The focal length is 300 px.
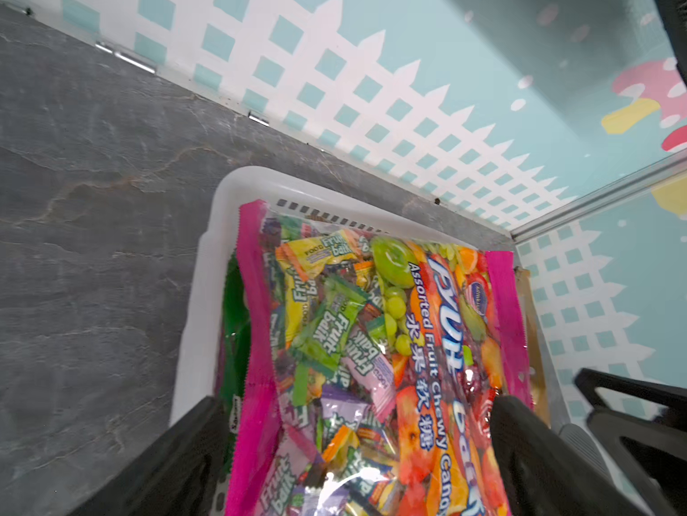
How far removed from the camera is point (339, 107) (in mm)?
424

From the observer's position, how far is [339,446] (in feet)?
0.496

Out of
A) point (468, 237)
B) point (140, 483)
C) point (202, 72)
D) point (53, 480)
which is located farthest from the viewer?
point (468, 237)

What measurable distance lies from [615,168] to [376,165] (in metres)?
0.502

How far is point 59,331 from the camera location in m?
0.216

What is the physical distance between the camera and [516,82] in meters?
0.406

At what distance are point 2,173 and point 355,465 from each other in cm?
30.4

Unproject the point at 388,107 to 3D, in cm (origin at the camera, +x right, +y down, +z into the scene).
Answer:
(6.6, -20.7, 43.2)

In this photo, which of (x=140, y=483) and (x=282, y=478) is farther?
(x=282, y=478)

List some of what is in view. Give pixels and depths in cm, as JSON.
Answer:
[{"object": "green bag", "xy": [236, 311], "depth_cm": 19.5}]

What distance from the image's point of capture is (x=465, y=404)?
203 millimetres

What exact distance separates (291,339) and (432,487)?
0.105 metres

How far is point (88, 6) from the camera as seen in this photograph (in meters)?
0.303

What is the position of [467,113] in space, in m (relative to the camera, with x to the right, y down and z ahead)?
(0.192, -0.209, 0.449)

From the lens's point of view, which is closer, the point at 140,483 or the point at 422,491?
the point at 140,483

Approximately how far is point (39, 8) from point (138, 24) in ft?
0.262

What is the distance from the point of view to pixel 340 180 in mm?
436

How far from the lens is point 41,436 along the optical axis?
19.6cm
